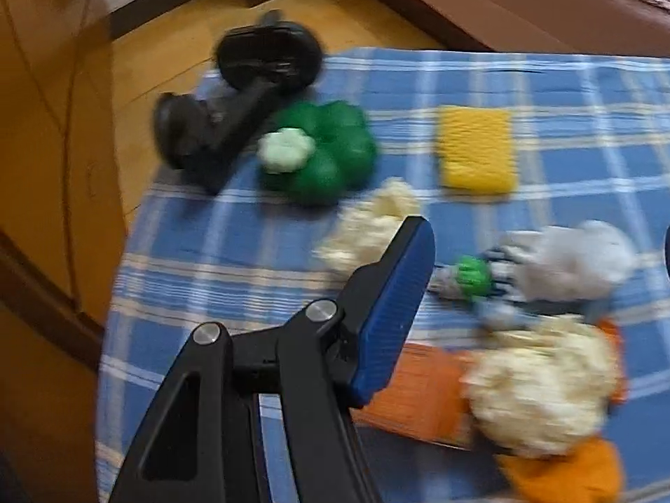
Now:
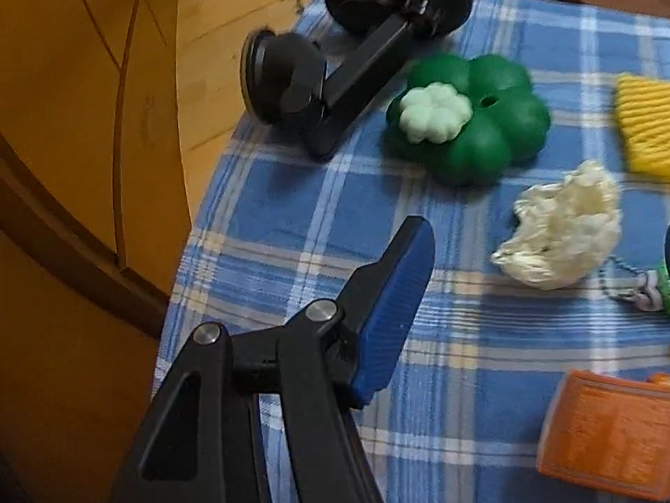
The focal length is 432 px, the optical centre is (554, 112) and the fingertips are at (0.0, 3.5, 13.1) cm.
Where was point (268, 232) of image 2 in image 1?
[177, 251]
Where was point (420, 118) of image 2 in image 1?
[270, 154]
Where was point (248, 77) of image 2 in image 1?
[157, 133]
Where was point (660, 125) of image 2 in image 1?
[471, 146]
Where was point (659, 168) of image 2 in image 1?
[466, 181]
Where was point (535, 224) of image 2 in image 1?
[345, 228]
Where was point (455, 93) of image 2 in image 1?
[301, 134]
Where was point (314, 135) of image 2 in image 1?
[206, 175]
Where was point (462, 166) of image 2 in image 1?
[306, 191]
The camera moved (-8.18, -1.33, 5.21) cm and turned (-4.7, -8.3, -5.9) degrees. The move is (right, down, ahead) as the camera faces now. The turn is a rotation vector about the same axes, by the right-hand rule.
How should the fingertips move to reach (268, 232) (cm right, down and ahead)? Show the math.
In image 1: (177, 251)
Lens distortion: too large to triangulate
Estimated depth ≈ 19.4 cm
Right of the camera ≈ -15.8 cm
Down from the camera ≈ 6.6 cm
Offset = (right, down, depth) − fingertips = (-15.8, 6.6, 19.4) − (0.0, 3.5, 13.1) = (-15.8, 3.1, 6.3) cm
Between the fingers? no
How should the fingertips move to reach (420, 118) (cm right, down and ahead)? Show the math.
In image 1: (270, 154)
Lens distortion: too large to triangulate
Estimated depth ≈ 21.2 cm
Right of the camera ≈ -6.8 cm
Down from the camera ≈ 0.3 cm
Offset = (right, down, depth) − fingertips = (-6.8, 0.3, 21.2) − (0.0, 3.5, 13.1) = (-6.8, -3.2, 8.1) cm
Between the fingers? no
